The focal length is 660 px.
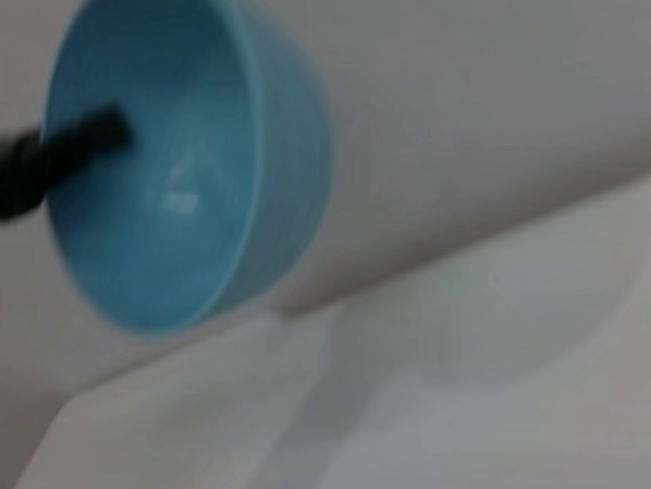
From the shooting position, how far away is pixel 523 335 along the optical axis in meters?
0.367

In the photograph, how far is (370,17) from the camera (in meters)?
0.375

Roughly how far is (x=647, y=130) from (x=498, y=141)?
8.8cm

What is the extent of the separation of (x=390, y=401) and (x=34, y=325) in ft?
1.324

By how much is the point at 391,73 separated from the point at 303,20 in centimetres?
6.1

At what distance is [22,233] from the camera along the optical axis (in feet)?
1.808

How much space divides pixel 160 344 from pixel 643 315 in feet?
1.514

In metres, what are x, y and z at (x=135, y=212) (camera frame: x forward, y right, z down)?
(0.343, -0.098, -0.016)

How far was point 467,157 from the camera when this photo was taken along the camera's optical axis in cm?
43.4

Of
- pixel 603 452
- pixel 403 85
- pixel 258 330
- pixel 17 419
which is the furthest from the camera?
pixel 17 419

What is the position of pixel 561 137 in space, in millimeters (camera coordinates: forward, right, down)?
(412, 147, -67)

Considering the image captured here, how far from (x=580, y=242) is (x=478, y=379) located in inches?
3.98

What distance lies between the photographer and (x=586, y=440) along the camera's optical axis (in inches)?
11.92

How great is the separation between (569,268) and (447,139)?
0.113 metres

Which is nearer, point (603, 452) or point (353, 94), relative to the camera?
point (603, 452)

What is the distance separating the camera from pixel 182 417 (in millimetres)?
564

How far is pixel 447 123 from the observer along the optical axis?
41.5cm

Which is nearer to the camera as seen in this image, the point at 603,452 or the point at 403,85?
the point at 603,452

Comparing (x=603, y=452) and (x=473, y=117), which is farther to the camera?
(x=473, y=117)

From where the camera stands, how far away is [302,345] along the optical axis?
0.507 metres

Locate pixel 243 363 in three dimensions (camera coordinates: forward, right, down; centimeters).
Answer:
(55.0, -6.8, 9.9)

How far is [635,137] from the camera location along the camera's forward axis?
0.407m

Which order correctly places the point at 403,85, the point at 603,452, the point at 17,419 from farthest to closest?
the point at 17,419, the point at 403,85, the point at 603,452
